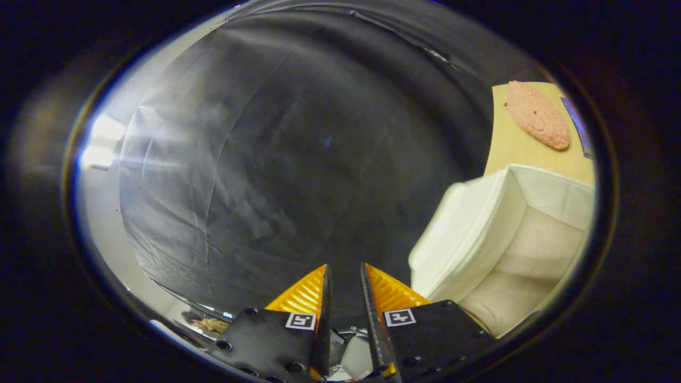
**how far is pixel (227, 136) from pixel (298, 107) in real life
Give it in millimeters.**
It comes to 154 mm.

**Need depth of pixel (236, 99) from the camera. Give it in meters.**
It's about 0.248 m away.

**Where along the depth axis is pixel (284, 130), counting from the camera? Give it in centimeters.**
Roughly 27.5 cm.

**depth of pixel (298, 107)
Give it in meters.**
Estimated at 0.265 m.

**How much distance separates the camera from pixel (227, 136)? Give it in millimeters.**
About 268 mm from the camera.

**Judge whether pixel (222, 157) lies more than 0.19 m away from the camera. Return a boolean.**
true

